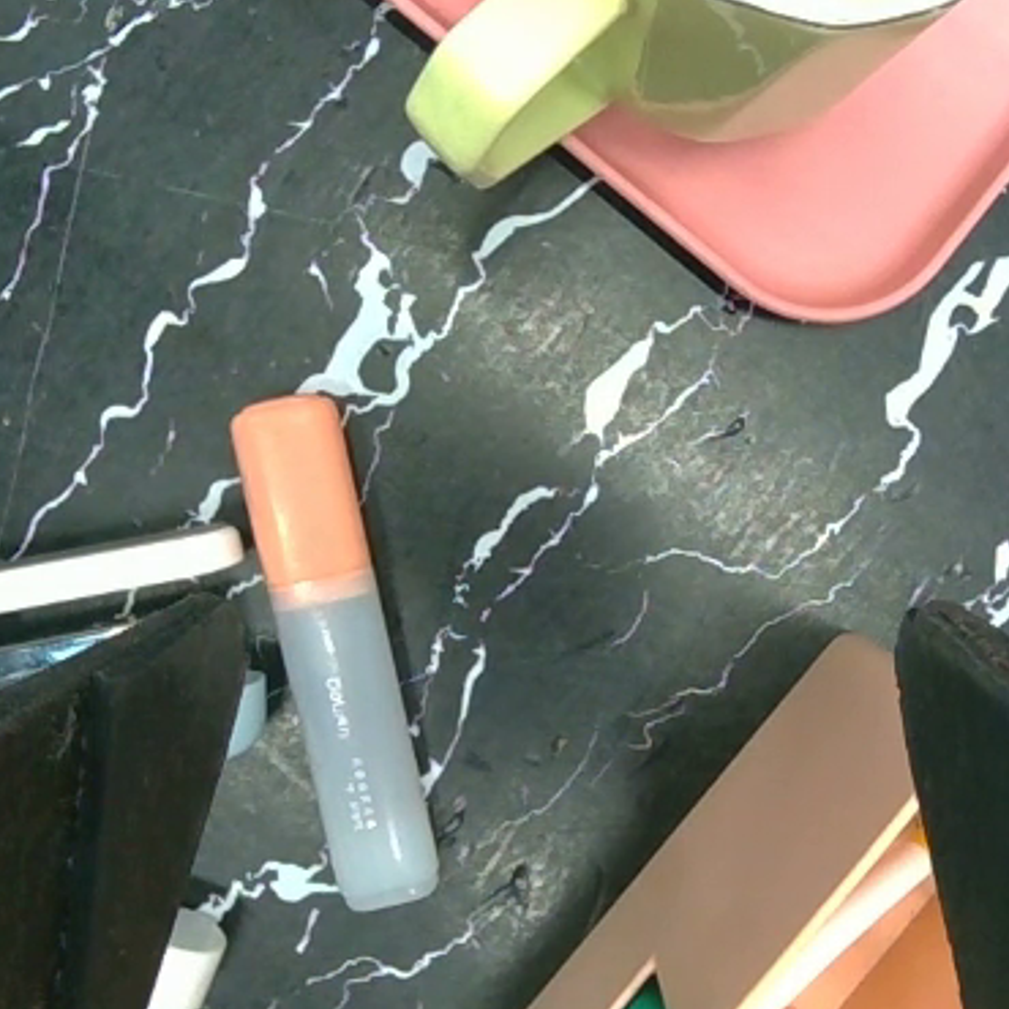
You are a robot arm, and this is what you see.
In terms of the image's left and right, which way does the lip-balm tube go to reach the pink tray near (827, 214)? right
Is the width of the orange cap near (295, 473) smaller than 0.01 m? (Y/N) N
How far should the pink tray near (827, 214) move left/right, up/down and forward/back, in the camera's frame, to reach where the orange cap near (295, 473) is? left: 0.120 m / down: 0.061 m / back: 0.022 m
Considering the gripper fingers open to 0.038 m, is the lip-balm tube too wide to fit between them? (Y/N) N
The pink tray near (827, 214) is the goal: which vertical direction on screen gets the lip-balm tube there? up
